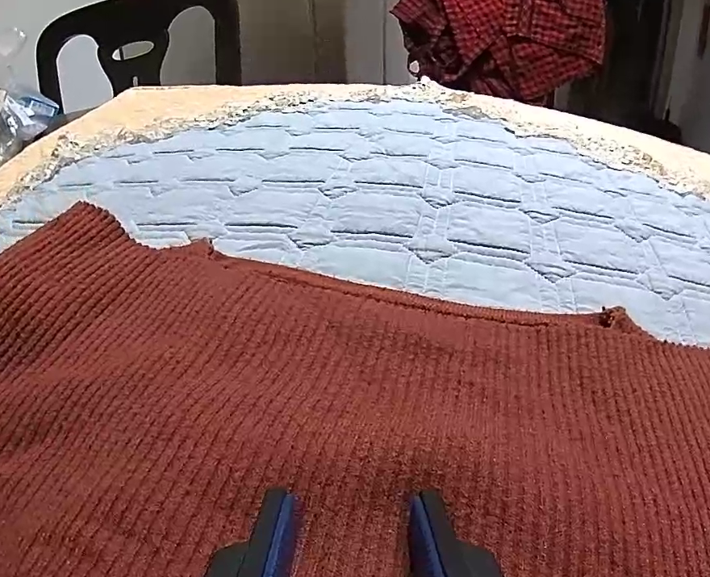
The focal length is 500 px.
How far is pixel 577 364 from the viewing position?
0.16 meters

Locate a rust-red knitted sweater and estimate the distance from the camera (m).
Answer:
[336, 367], 0.163 m

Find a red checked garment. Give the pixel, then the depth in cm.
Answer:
[505, 27], 93.2 cm

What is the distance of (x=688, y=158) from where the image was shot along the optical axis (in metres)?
0.43

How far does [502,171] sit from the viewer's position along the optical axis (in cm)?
33.7

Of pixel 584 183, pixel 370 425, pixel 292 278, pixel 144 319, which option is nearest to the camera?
pixel 370 425

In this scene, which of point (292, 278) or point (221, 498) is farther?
point (292, 278)

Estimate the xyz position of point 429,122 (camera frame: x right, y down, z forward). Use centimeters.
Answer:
(6.6, -15.3, 43.1)

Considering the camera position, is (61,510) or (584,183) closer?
(61,510)

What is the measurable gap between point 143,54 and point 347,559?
0.93 meters

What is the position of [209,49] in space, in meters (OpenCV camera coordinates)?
(-0.260, -0.452, 0.818)

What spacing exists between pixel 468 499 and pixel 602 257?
0.19 meters

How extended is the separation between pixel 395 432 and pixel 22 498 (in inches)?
4.34

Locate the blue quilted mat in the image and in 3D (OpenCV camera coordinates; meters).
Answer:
(433,189), at (0.049, -0.063, 0.307)

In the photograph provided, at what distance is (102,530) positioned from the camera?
4.04 inches

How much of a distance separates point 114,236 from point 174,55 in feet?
2.55

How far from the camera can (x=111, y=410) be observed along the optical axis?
13.8cm

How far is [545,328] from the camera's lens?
0.597 feet

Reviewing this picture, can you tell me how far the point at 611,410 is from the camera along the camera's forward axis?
14.2 centimetres

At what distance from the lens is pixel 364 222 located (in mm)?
272
